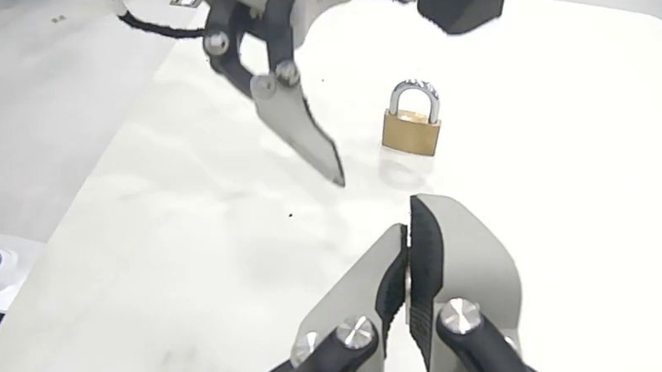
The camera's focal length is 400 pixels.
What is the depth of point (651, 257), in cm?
28.4
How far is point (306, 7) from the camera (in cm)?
16.3
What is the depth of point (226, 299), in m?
0.234
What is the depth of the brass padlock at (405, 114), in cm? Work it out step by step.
Real span ≈ 4.0 cm
Edges: (386, 111), (439, 121)
Span in the image = sqrt((439 - 386)^2 + (121 - 111)^2) = 54 px
Depth = focal length * real span / span in the image = 400 * 4.0 / 54 = 29.6 cm
